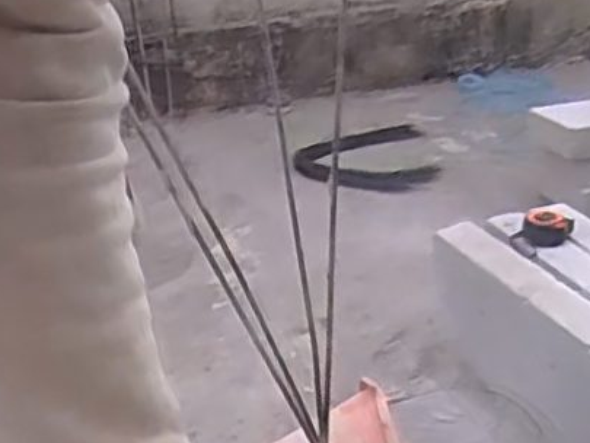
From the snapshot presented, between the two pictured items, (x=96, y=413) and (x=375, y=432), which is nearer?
(x=96, y=413)

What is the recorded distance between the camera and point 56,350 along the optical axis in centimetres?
35.0

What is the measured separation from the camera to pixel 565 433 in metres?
1.210

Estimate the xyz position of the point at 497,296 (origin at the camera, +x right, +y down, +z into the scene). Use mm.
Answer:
(309, 114, 1343)

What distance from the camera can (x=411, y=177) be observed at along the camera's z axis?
7.864 ft

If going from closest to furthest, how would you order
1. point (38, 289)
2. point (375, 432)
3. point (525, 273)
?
point (38, 289), point (375, 432), point (525, 273)

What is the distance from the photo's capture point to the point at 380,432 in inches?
38.75

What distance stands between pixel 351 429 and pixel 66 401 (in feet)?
2.271

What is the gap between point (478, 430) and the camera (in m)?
1.347

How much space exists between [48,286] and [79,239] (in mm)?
21

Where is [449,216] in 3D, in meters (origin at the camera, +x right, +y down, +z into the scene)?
(0.389, -0.013, 2.217)

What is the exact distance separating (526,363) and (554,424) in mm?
95

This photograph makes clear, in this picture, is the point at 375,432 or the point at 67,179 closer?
the point at 67,179

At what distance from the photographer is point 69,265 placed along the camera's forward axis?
1.151 ft

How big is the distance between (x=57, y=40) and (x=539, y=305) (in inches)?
40.59

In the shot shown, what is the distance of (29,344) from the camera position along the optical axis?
349 mm

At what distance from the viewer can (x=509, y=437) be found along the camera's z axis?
1308mm

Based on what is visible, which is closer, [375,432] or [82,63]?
[82,63]

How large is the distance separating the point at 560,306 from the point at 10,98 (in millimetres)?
1026

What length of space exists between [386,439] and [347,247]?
3.847 feet

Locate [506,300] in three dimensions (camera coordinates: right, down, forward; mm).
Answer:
(318, 119, 1326)

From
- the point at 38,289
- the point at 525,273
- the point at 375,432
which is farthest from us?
the point at 525,273

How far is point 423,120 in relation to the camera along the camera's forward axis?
8.790 feet
